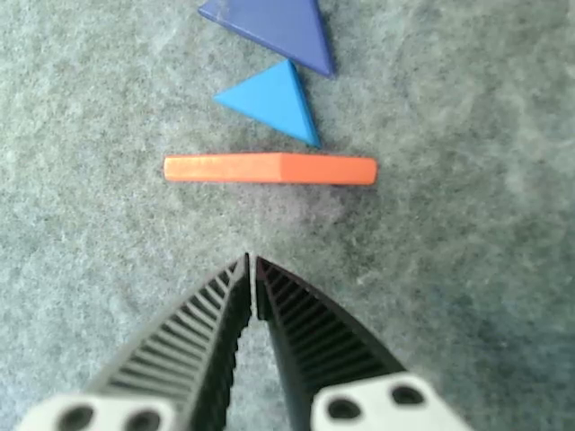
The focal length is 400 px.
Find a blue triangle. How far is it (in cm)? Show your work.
Pixel: (269, 101)
Opposite edges: (265, 124), (293, 64)
Size in pixels = sqrt((293 - 265)^2 + (124 - 64)^2) = 66 px
Actual size ≈ 2.2 cm
Distance = focal length * actual size / size in pixels = 400 * 2.2 / 66 = 13.3 cm
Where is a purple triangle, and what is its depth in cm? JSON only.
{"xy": [269, 23], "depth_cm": 14.2}
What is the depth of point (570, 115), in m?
0.119
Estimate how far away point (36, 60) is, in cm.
19.5
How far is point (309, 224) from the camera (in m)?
0.149
